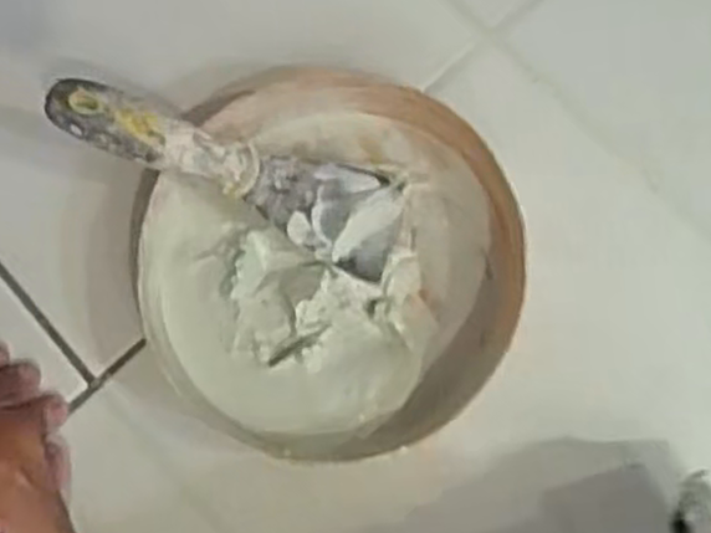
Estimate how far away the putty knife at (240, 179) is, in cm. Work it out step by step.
Edges: (58, 80), (393, 248)
True size across the view: about 19.7 cm
Size in pixels = sqrt((393 - 58)^2 + (248 - 80)^2) = 375 px
Focal length: about 920 px
Distance = focal length * true size / size in pixels = 920 * 19.7 / 375 = 48.3 cm
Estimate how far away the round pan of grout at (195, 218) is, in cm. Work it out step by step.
Edges: (130, 259), (525, 259)
True size across the view: about 21.4 cm
Size in pixels = 525 - 130 = 395 px
Distance = focal length * true size / size in pixels = 920 * 21.4 / 395 = 49.8 cm
